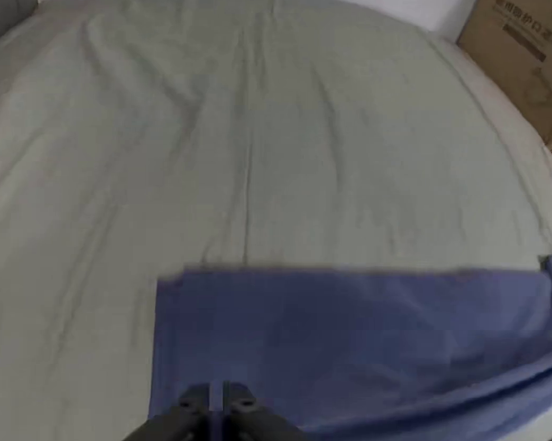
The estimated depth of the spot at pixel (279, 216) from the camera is 24.9cm.
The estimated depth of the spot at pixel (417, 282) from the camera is 25.1cm.
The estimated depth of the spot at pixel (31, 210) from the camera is 19.7cm.
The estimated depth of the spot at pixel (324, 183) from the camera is 28.6cm.
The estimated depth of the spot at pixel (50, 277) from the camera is 17.1cm.
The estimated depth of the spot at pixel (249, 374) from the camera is 17.0cm.
